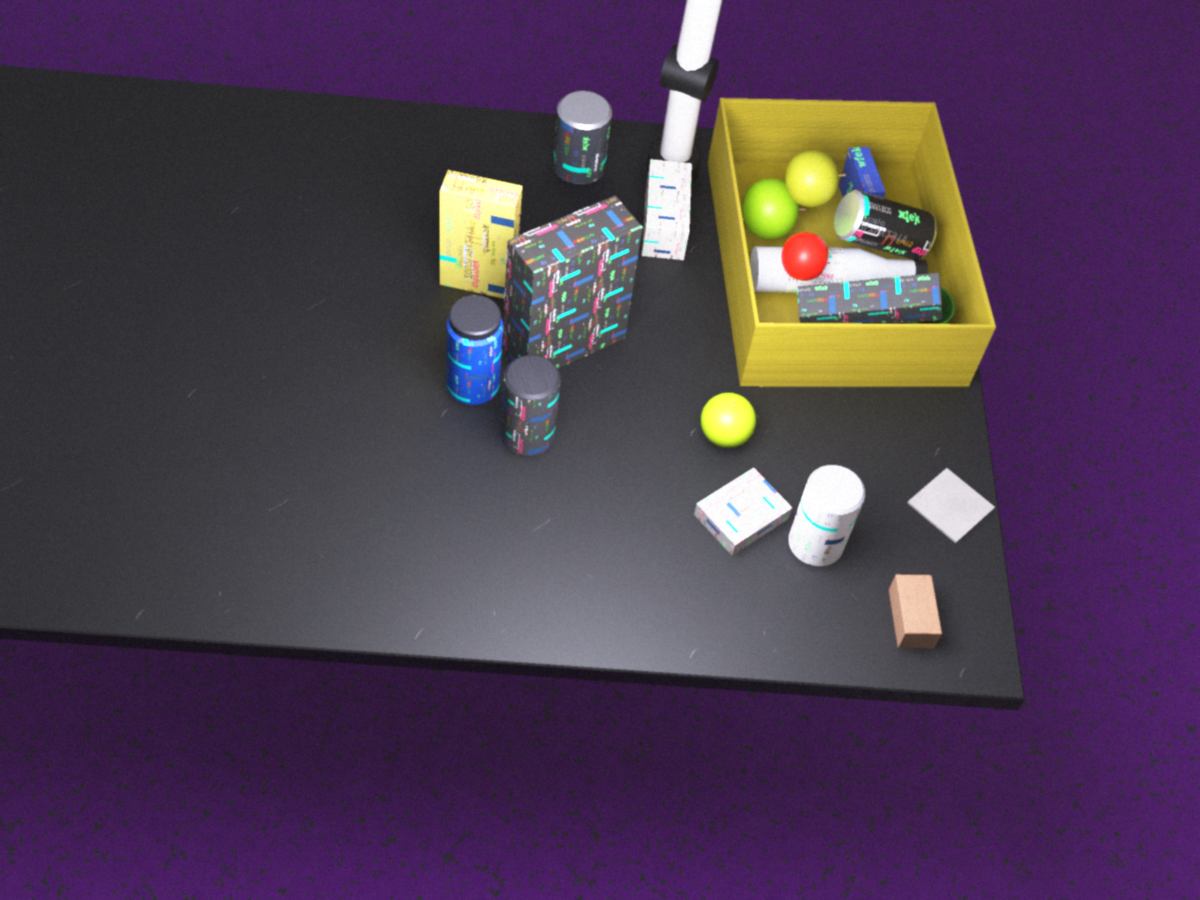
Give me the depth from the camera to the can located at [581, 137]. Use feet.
6.8 feet
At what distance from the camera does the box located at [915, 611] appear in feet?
5.8 feet
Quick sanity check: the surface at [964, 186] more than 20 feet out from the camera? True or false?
false
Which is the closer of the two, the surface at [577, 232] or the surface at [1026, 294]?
the surface at [577, 232]
